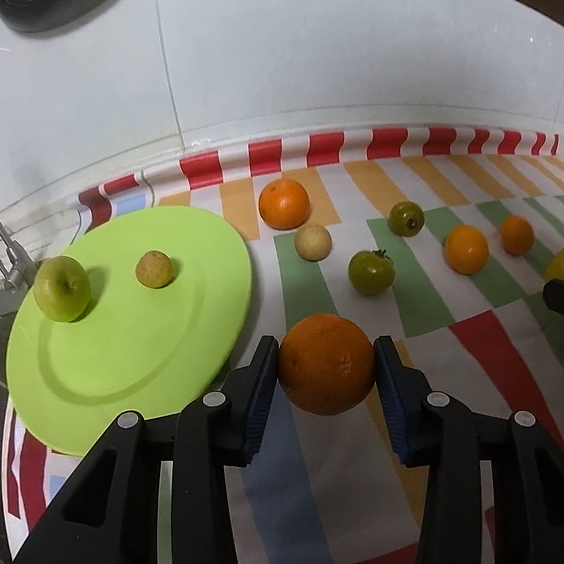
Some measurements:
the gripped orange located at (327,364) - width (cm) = 3.5
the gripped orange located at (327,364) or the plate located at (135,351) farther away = plate
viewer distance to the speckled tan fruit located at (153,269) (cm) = 17.7
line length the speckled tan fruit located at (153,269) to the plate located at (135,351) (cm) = 5.6
